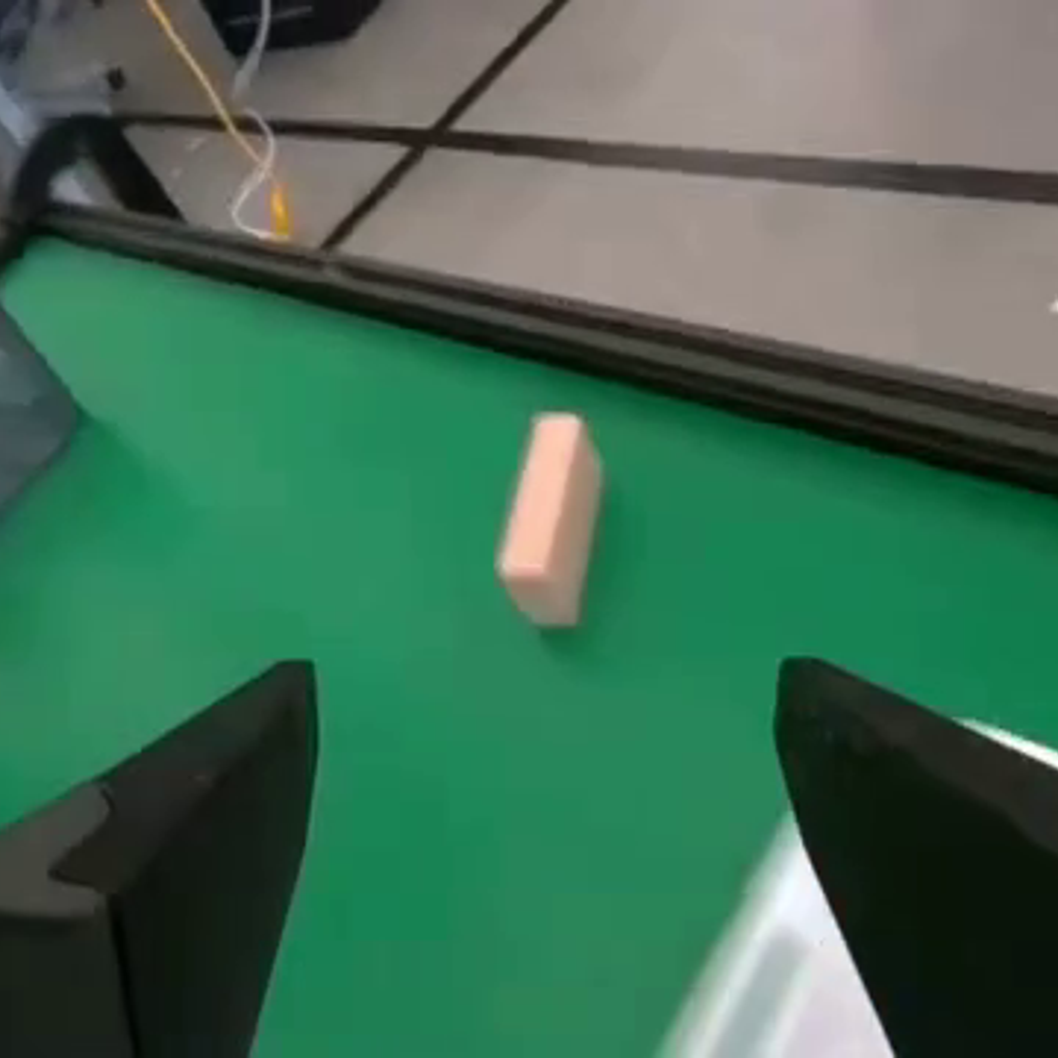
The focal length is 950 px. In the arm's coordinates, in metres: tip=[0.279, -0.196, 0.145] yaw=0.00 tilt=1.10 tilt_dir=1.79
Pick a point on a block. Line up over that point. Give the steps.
Block: pixel (559, 474)
Going straight down, the gripper lands at: (752, 997)
Gap right in the picture ~ -0.026 m
Gap up in the picture ~ 0.147 m
Picture right, in the arm's axes = (cos(yaw), sin(yaw)) = (cos(0.00), sin(0.00)) = (1.000, 0.000)
Picture up, in the arm's axes = (-sin(yaw), cos(yaw)) = (0.000, 1.000)
Move = gap right * picture right + gap up * picture up = -0.026 * (1.000, 0.000) + 0.147 * (0.000, 1.000) = (-0.026, 0.147) m
New position = tip + move = (0.279, -0.196) + (-0.026, 0.147) = (0.253, -0.049) m
Length of the move = sqrt((-0.026)**2 + 0.147**2) = 0.149 m
Lined up before the move (within 0.02 m)? 0.149 >= 0.02, so no
